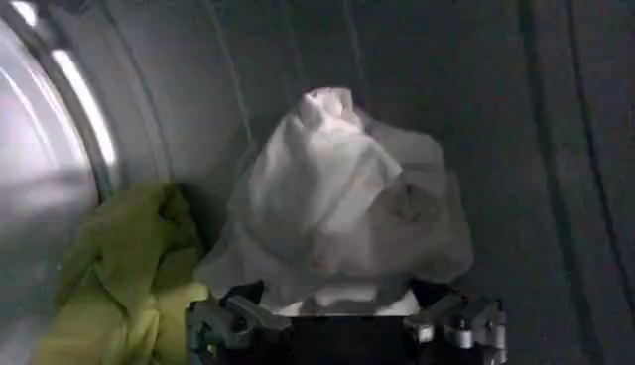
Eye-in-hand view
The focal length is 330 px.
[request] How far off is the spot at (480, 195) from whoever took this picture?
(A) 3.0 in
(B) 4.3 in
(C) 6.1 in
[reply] C
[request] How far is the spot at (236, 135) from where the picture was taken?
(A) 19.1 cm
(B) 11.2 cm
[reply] A
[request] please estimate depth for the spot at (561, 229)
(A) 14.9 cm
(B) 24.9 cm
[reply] A
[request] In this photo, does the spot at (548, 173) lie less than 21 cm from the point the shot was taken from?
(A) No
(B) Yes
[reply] B
